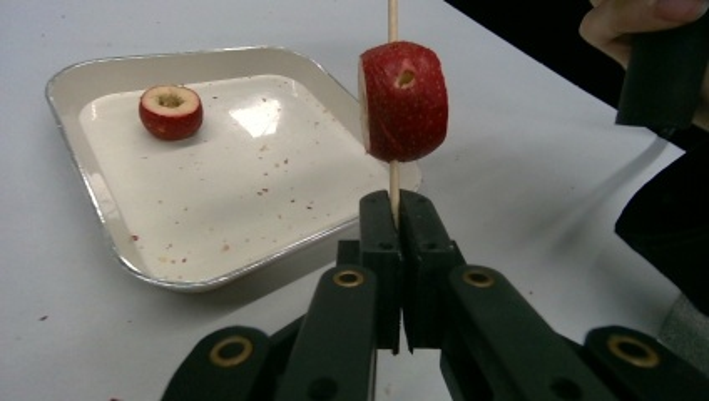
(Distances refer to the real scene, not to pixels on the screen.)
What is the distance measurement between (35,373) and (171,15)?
261 millimetres

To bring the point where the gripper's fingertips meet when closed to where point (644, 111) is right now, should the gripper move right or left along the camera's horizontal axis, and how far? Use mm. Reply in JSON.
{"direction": "right", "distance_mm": 100}

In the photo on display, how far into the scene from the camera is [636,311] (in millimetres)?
196

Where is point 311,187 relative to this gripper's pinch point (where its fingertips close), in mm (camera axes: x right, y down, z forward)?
(-32, -14, 77)

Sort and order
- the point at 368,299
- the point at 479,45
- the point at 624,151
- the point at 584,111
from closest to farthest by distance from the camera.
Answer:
the point at 368,299
the point at 624,151
the point at 584,111
the point at 479,45

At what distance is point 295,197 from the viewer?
7.21 inches

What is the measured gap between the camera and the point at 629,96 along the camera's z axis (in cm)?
14.1

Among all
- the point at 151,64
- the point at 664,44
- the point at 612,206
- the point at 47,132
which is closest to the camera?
the point at 664,44

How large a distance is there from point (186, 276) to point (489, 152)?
0.217m

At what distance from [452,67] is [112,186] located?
1.017 feet

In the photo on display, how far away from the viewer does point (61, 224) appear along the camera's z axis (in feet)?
0.474

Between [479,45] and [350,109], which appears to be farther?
[479,45]

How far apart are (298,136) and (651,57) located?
166 mm

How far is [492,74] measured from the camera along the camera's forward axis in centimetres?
37.1

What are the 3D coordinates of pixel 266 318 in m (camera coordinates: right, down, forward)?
(-0.034, 0.046, 0.141)

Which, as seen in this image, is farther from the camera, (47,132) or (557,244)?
(557,244)

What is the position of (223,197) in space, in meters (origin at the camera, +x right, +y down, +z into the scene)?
(-0.062, -0.001, 0.171)

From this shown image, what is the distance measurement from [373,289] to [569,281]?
6.99 inches

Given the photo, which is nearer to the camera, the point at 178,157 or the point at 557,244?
the point at 178,157

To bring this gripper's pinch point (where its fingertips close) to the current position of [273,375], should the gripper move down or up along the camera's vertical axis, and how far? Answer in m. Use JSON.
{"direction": "down", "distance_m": 0.020}

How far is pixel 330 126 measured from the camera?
0.759ft

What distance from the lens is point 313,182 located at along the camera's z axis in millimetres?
194

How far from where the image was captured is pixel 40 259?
0.439 ft

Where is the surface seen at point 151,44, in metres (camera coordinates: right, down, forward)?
(-0.139, -0.107, 0.246)

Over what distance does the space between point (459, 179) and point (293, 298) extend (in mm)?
137

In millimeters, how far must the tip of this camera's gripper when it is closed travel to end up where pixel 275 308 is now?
63

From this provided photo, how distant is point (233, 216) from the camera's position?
0.165 meters
